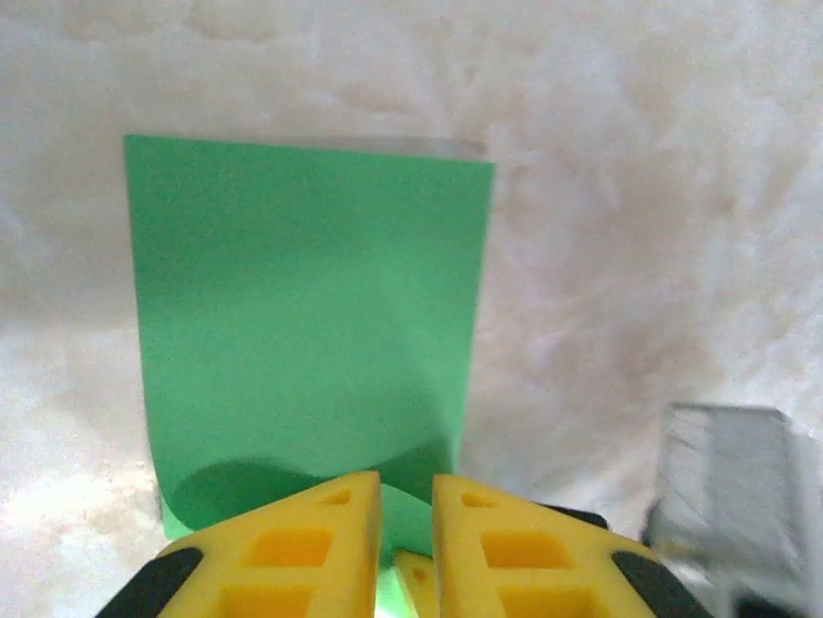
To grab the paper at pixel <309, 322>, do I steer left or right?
Looks like left.
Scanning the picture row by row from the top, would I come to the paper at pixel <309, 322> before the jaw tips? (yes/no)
Yes.
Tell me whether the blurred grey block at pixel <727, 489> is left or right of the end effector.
The answer is right.
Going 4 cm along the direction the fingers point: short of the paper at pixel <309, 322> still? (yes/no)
Yes
